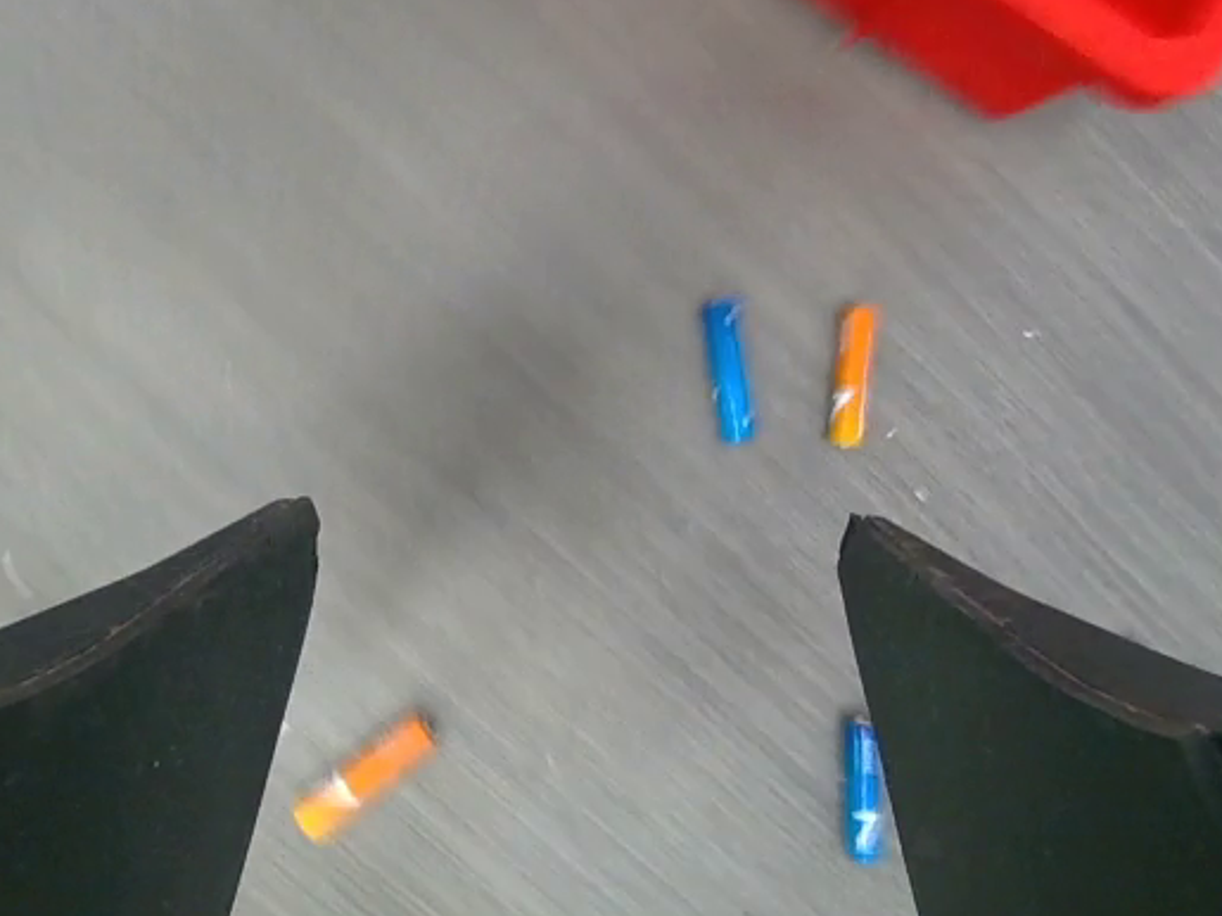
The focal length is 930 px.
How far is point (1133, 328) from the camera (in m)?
0.30
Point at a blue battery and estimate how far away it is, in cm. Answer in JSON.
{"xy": [722, 312], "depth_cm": 26.9}
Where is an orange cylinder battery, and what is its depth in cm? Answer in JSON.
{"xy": [406, 743], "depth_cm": 26.0}
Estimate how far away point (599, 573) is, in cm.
27.1
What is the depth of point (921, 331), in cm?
28.6
